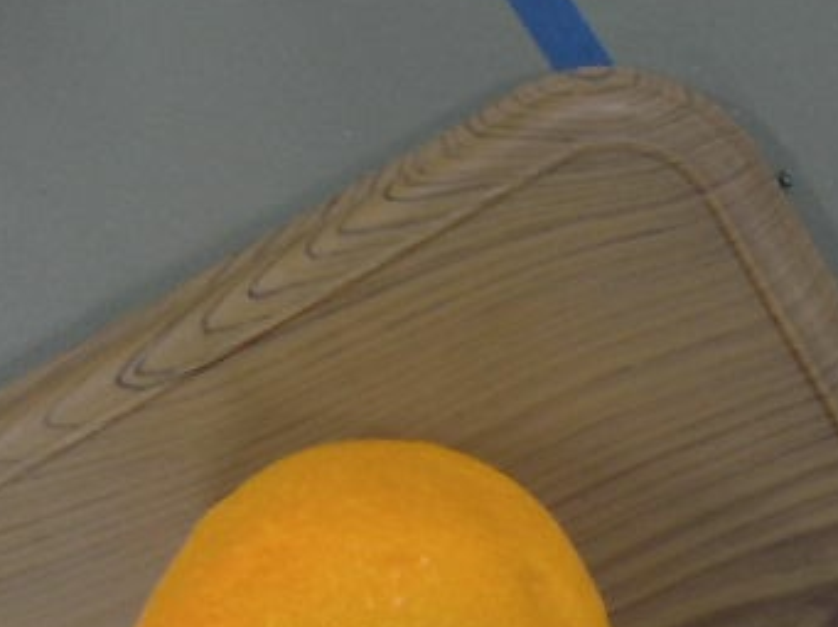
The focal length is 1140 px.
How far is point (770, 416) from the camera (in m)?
0.195
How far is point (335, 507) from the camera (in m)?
0.159
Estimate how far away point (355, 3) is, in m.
0.212
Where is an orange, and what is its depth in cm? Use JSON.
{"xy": [374, 611], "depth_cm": 14.8}
